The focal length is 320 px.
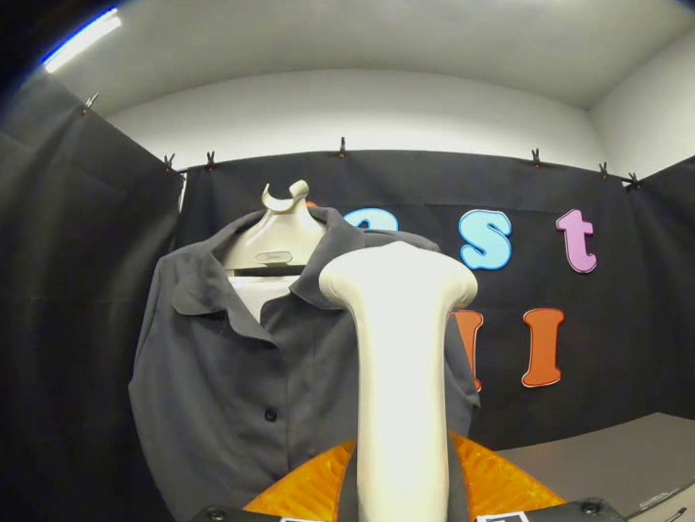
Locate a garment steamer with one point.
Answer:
(400,401)

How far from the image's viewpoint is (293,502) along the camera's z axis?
7.2cm

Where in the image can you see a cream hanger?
[279, 236]

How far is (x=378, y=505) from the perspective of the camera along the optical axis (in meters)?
0.074

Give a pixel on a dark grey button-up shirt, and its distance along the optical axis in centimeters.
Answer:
(239,382), 33.5 centimeters

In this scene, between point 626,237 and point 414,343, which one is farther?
point 626,237

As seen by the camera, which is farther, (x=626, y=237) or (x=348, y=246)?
(x=626, y=237)

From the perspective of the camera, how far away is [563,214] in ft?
3.472

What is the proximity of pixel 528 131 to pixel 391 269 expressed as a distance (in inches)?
89.48

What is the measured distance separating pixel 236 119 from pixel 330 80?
73.0cm

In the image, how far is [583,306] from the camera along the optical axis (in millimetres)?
931

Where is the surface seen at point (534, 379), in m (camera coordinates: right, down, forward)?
(0.630, 0.453, 0.881)

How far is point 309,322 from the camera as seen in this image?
35.7cm

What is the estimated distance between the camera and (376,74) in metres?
2.018

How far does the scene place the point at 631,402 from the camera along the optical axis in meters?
0.768

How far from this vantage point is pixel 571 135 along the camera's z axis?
1.781 metres

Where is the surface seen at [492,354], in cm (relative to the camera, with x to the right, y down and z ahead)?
(47.2, 34.5, 92.9)

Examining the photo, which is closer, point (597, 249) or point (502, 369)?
point (502, 369)

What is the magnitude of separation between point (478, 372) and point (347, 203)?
0.812 m

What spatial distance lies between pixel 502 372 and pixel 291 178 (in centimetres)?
113.1
